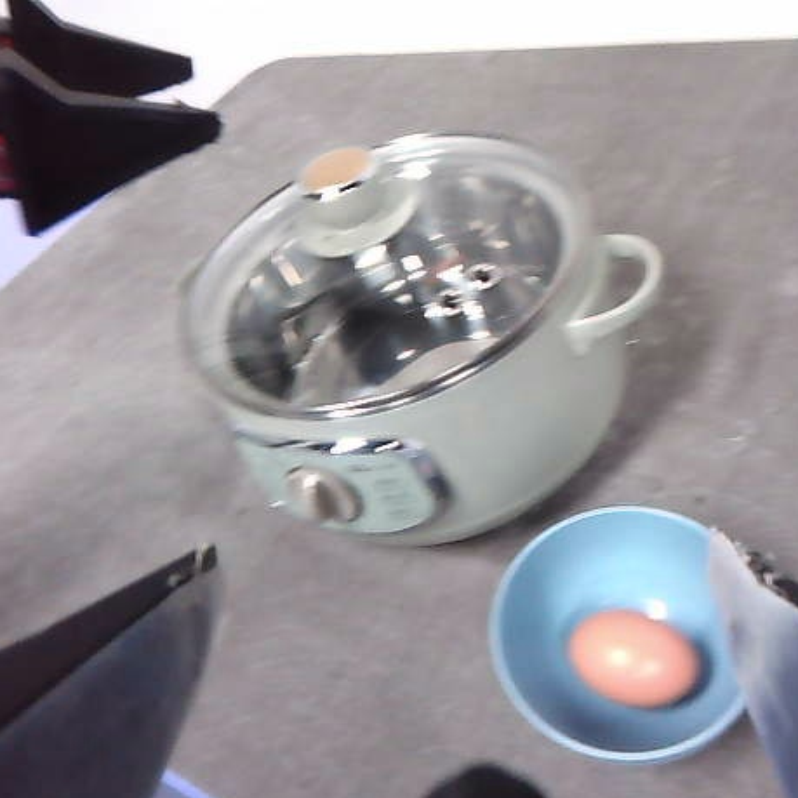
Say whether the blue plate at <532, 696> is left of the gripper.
no
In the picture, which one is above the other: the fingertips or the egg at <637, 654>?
In the picture, the fingertips are above the egg at <637, 654>.
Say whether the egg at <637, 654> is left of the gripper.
no
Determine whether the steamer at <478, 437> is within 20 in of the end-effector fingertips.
yes
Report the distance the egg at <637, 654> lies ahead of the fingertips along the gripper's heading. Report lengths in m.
Around 0.175 m to go.
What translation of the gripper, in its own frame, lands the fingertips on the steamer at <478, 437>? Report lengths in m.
You'd move 0.004 m right, 0.078 m down and 0.241 m forward.
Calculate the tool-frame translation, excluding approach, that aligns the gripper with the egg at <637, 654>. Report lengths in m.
To line the gripper up with the egg at <637, 654> in its own frame, it should move 0.074 m right and 0.156 m down.
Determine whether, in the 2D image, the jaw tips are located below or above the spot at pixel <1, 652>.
The jaw tips appear above the spot at pixel <1, 652> in the 2D image.
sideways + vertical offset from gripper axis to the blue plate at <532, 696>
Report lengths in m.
Go 0.027 m right and 0.172 m down.
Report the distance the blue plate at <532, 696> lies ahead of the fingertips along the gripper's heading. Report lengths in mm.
About 166 mm along the axis.
